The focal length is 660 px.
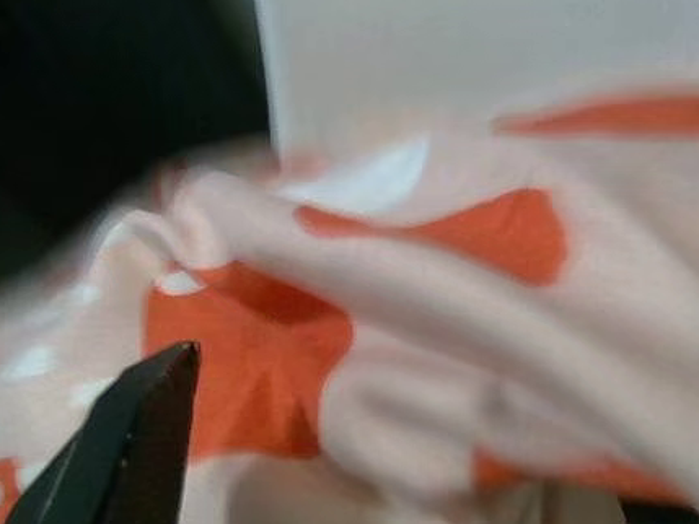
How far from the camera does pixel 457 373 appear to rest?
9.3 centimetres

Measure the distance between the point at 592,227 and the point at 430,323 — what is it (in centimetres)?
2.6

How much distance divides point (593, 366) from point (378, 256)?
39 millimetres

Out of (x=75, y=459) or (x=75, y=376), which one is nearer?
(x=75, y=459)

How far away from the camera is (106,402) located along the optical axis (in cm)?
8.7

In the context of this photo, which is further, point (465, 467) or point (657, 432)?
point (465, 467)

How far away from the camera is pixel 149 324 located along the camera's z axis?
0.155 meters

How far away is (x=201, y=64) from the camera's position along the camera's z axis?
0.880 metres

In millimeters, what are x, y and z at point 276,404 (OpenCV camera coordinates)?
(-14, 26, 122)

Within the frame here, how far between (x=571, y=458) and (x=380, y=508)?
50mm

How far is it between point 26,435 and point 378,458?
0.096 m

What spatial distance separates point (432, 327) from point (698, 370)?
3.6cm

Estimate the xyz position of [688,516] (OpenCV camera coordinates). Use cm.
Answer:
(3.5, 2.7, 6.8)

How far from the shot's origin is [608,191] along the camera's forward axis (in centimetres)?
9.7

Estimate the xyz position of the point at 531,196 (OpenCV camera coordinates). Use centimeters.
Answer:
(2.8, -1.0, 10.4)

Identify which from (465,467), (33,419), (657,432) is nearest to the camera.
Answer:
(657,432)

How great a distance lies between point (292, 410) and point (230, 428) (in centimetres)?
1.2

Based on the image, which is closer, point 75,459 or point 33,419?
point 75,459

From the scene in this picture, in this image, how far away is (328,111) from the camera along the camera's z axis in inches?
19.01

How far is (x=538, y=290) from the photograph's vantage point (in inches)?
3.36

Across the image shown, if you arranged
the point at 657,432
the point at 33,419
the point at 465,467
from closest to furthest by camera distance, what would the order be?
the point at 657,432 → the point at 465,467 → the point at 33,419

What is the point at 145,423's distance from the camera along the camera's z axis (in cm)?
8.3

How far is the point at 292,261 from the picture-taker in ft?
0.393
